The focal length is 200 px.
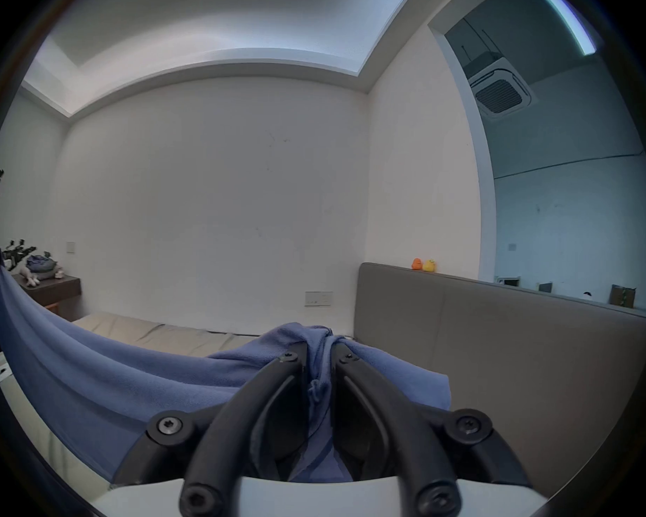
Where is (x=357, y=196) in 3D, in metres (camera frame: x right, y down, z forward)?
(0.227, -0.405, 1.250)

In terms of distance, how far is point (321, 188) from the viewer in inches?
47.04

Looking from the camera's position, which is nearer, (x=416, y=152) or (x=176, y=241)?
(x=416, y=152)

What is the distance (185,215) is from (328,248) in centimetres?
92.2

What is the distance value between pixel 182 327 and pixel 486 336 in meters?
1.50

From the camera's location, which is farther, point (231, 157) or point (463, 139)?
point (231, 157)

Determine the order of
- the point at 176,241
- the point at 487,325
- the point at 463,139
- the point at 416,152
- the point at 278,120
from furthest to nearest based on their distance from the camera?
the point at 278,120, the point at 176,241, the point at 416,152, the point at 463,139, the point at 487,325

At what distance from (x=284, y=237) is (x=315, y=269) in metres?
0.27

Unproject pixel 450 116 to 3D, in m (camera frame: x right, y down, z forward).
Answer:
(0.493, -0.545, 0.532)

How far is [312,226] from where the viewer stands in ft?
3.93

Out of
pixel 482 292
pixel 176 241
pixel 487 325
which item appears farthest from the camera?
pixel 176 241

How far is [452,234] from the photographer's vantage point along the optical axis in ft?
1.96

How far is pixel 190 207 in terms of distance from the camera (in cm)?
101.6

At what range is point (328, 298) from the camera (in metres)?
1.24

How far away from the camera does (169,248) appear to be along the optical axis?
99.6 cm

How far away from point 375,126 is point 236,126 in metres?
0.94

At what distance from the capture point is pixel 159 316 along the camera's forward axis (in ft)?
3.25

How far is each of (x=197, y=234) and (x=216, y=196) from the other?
254mm

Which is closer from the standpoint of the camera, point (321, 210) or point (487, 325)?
point (487, 325)

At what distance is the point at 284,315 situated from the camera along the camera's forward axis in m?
1.19

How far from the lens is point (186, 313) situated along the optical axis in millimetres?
1040

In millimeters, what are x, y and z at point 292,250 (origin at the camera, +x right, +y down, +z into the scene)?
(-179, -45, 1179)

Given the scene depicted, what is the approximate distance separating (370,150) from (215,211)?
3.628ft
